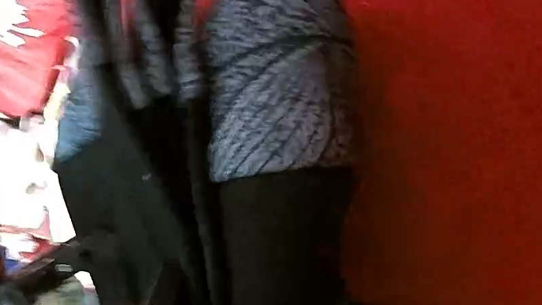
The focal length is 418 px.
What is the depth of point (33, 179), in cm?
115.8
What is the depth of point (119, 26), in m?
0.094
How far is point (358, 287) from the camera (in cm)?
13.2
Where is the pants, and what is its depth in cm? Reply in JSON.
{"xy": [276, 247], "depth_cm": 8.8}
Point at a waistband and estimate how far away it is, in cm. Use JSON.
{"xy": [276, 71], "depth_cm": 8.7}
